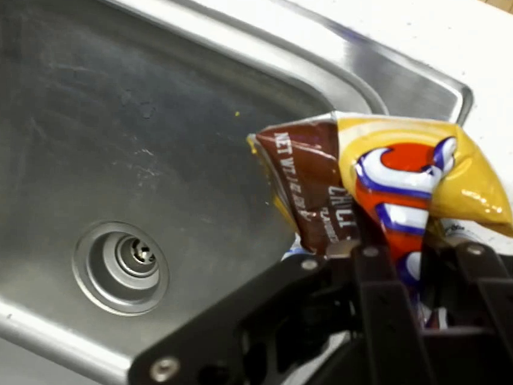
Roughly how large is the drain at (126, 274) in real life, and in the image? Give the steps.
Physical size: about 11.2 cm
Endpoints: (86, 233), (156, 304)
Size in pixels = sqrt((156 - 86)^2 + (304 - 233)^2) = 100 px
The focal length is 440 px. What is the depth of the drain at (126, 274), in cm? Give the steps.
Distance from the camera = focal length * physical size / size in pixels = 440 * 11.2 / 100 = 49.3 cm
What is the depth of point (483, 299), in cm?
9.7
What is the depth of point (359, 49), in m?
0.26
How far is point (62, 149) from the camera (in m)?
0.46
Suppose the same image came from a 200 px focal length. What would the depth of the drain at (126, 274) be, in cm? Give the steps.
Distance from the camera = focal length * physical size / size in pixels = 200 * 11.2 / 100 = 22.4 cm
